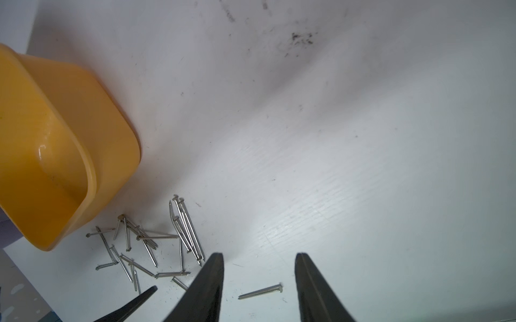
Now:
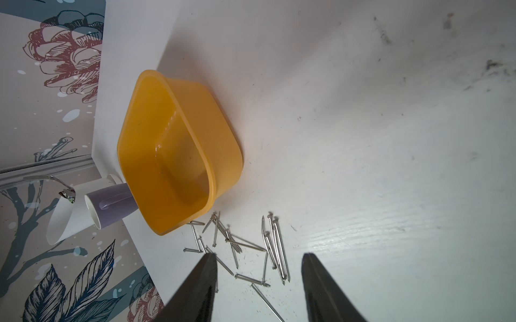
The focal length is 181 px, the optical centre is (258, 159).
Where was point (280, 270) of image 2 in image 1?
[194, 251]
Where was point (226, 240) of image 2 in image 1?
[138, 238]
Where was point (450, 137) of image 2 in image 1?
[285, 95]
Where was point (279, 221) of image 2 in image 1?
[185, 201]
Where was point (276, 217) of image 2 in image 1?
[181, 199]
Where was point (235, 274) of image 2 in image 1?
[155, 275]
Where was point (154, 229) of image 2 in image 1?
[41, 245]
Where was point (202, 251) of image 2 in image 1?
[118, 261]
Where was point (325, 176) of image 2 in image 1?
[212, 146]
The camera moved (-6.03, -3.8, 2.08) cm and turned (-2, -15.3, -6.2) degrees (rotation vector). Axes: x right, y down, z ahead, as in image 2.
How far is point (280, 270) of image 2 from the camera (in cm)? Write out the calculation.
In image 1: (194, 251)
Lens distortion: small, but non-square pixels can throw off triangulation
Depth by eye ≈ 25.0 cm
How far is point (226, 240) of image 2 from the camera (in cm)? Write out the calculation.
In image 1: (138, 238)
Lens distortion: small
Corrected for the turn = (138, 238) rotated by (2, 15.3, 6.2) degrees = (193, 212)
Shift in x = 193 − 226 = -33 px
Pixels from centre = 193 − 258 = -65 px
Depth = (focal length × move right − pixels from centre × move ahead) / shift = (181 × (-6.03) − (-65) × 2.08) / (-33) = (-1091.43 − (-135.2)) / (-33) = -956.23 / (-33) = 29.0 cm
